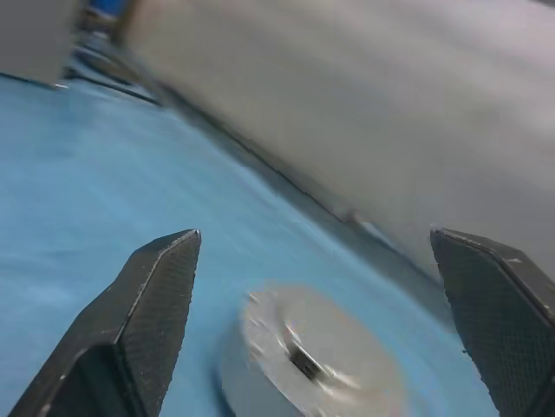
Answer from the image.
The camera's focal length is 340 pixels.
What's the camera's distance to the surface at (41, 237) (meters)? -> 0.196m
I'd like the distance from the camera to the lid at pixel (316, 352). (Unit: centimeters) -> 15.2cm
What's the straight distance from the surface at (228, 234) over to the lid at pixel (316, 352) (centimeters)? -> 20.9cm
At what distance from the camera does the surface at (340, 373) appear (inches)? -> 5.8in
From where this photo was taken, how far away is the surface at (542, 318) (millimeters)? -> 61mm
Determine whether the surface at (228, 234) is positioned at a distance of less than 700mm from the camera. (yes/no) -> yes
